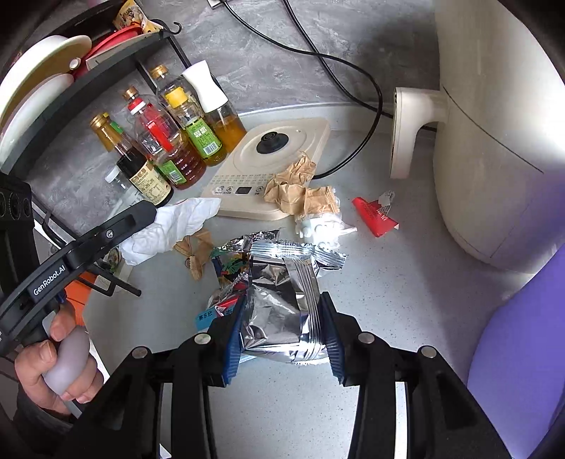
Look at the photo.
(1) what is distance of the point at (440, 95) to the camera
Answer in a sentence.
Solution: The point at (440, 95) is at a depth of 4.8 inches.
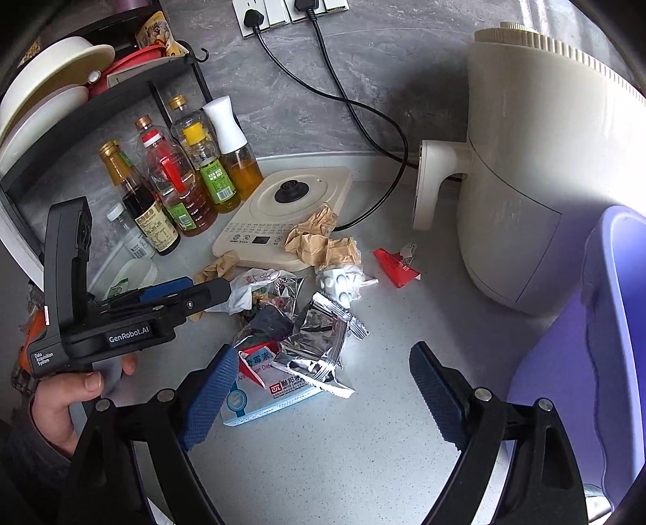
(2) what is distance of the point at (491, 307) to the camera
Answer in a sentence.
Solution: The point at (491, 307) is at a depth of 8.6 inches.
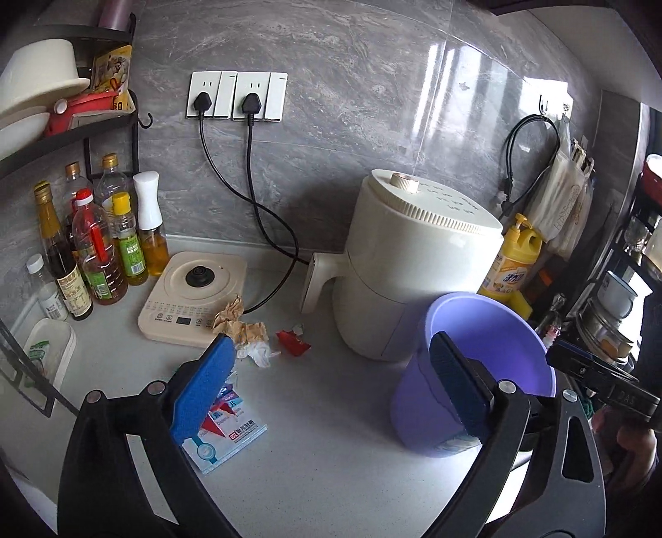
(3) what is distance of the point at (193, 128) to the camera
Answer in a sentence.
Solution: The point at (193, 128) is at a depth of 14.2 inches.
